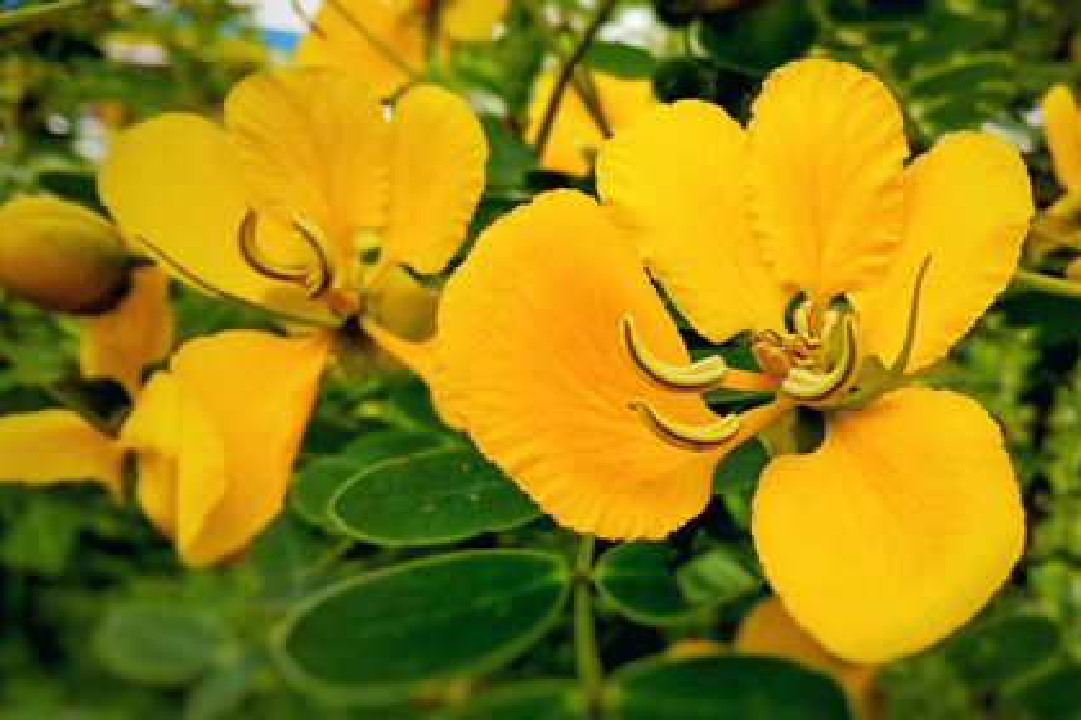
<question>what length is the yellow flower petal at x=567, y=371
I need it in centimetres. Round it. Reply in plain English.</question>
<answer>The estimated length of the yellow flower petal at x=567, y=371 is 3 cm.</answer>
<question>How far off is the small oval leaflet at x=420, y=623 from the stamen at x=688, y=430, in centimetres? Round it. Reply in plain English.</question>
<answer>The stamen at x=688, y=430 and the small oval leaflet at x=420, y=623 are 3 cm apart.</answer>
